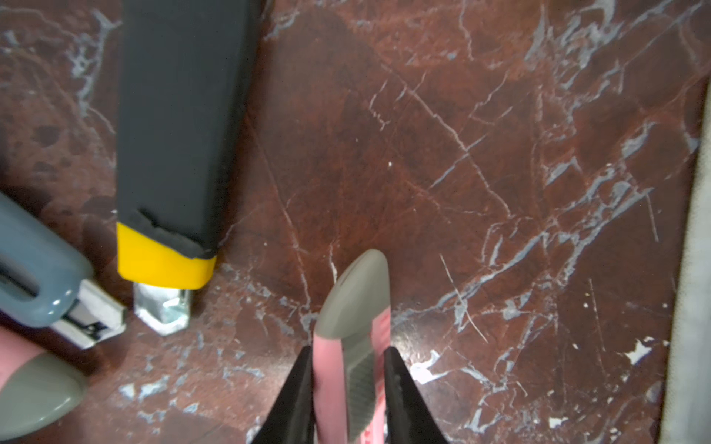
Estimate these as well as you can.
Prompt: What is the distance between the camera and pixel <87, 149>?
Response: 0.089 metres, roughly.

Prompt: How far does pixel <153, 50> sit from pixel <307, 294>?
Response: The distance is about 0.090 metres.

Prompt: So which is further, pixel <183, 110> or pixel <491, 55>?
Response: That would be pixel <491, 55>.

